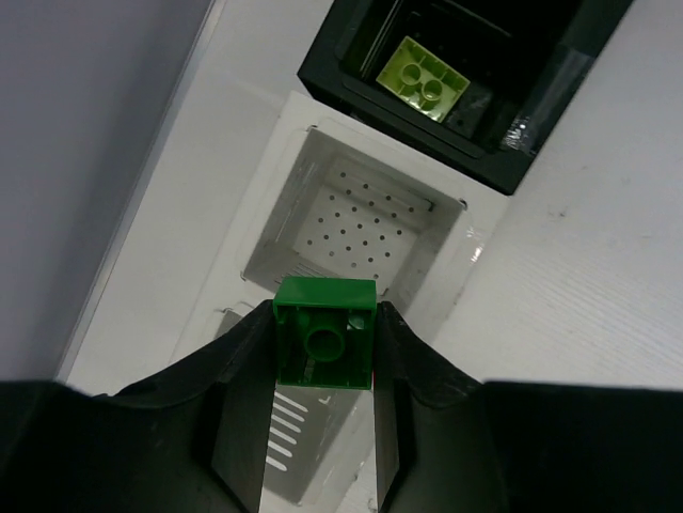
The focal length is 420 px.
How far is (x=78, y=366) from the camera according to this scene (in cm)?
35.6

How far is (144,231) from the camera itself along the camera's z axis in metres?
0.332

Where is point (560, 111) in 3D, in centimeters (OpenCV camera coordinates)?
(9.1, -6.1, 16.8)

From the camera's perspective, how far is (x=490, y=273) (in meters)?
0.305

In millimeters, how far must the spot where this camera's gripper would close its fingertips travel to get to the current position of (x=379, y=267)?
145

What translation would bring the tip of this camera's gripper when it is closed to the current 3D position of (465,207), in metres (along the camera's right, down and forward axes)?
(0.060, -0.040, 0.028)

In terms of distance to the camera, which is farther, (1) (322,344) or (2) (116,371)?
(2) (116,371)

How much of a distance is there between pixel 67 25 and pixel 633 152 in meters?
0.372

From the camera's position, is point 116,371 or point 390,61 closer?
point 390,61

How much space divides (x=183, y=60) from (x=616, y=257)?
35.3 cm

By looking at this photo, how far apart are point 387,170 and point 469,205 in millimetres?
38

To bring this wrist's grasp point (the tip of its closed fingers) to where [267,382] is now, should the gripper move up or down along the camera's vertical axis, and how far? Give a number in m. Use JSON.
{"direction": "down", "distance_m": 0.018}

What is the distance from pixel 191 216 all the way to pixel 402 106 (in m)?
0.209

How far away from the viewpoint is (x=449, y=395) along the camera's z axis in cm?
7.0

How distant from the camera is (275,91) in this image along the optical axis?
12.02 inches

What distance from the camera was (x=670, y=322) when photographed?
29.4 centimetres

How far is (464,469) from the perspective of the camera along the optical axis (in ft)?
0.154

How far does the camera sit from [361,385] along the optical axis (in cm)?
13.6

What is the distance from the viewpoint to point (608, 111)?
28.1 centimetres

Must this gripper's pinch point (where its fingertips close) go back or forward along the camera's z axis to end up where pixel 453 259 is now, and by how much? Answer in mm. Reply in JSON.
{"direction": "forward", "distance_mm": 31}

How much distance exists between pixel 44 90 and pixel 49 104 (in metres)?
0.010

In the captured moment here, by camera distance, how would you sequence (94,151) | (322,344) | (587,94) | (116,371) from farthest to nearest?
(116,371), (94,151), (587,94), (322,344)

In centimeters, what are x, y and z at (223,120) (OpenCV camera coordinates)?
(-8.6, -10.8, 31.3)

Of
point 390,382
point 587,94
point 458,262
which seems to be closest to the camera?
point 390,382

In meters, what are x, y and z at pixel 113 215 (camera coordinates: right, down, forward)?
(-0.185, -0.040, 0.342)

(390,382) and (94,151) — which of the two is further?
(94,151)

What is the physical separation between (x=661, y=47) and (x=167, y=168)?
35.7 centimetres
